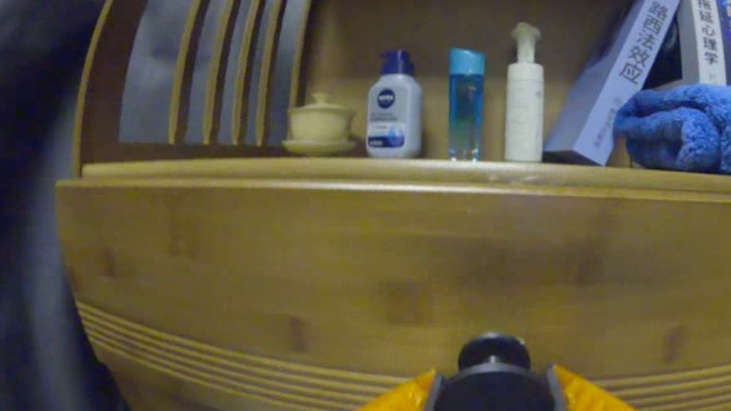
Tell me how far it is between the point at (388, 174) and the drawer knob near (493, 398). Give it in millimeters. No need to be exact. About 102 millimeters.
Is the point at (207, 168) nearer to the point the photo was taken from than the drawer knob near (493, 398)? no
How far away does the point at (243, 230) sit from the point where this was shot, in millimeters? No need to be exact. It's roughly 177 millimeters from the lens.
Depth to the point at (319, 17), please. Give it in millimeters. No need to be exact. 541 millimeters.
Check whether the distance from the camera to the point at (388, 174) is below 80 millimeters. no
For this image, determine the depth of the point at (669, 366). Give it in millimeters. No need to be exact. It's about 129 millimeters away.
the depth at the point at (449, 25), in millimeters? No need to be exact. About 488 millimeters.
